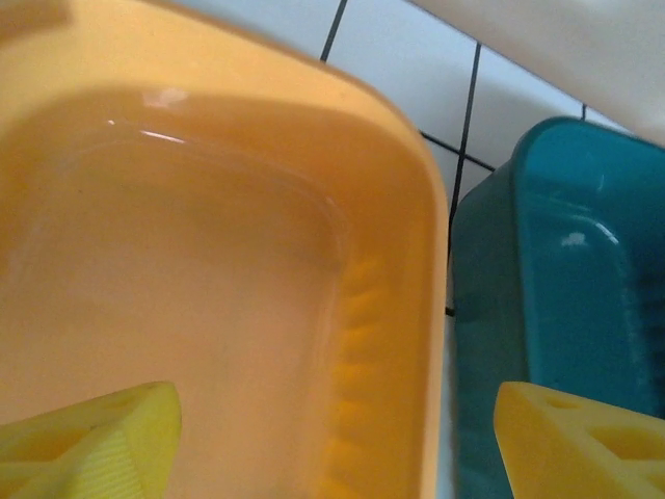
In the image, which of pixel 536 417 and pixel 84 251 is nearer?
pixel 536 417

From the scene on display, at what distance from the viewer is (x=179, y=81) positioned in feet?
0.517

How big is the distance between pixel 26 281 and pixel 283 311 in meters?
0.099

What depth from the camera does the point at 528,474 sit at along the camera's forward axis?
80mm

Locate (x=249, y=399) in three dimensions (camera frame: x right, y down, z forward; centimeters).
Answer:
(-3.3, 6.0, 16.8)

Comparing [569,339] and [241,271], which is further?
[569,339]

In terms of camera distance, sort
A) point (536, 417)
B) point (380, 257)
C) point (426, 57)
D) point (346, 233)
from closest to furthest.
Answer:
1. point (536, 417)
2. point (380, 257)
3. point (346, 233)
4. point (426, 57)

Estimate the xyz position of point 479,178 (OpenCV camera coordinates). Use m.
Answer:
(0.092, -0.045, 0.253)

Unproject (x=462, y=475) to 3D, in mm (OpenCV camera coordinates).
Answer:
(60, 101, 184)

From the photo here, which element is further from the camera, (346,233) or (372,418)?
(346,233)

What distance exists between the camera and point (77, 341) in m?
0.154

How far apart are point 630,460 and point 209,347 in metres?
0.141

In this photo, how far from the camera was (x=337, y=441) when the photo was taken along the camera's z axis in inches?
6.75

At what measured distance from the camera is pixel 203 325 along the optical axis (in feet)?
0.551

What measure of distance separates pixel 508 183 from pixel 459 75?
125mm

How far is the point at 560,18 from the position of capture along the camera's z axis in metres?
0.269

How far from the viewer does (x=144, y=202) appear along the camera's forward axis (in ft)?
0.578

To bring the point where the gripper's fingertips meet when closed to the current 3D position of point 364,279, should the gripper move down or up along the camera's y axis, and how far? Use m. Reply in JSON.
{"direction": "up", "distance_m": 0.022}

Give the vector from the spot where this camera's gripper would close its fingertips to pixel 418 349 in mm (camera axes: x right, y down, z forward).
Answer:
(29, 0, 50)

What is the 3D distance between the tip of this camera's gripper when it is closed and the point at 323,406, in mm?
89

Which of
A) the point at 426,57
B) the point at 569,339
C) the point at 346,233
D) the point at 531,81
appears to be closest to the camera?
the point at 346,233

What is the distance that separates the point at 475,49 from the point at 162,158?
228mm

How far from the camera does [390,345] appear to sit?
0.158 m

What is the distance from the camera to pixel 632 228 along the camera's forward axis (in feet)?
0.869

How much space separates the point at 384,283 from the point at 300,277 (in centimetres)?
4.1

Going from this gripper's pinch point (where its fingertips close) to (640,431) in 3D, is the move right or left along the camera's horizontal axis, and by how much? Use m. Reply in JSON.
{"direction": "right", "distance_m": 0.052}

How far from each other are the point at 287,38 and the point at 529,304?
0.615 feet
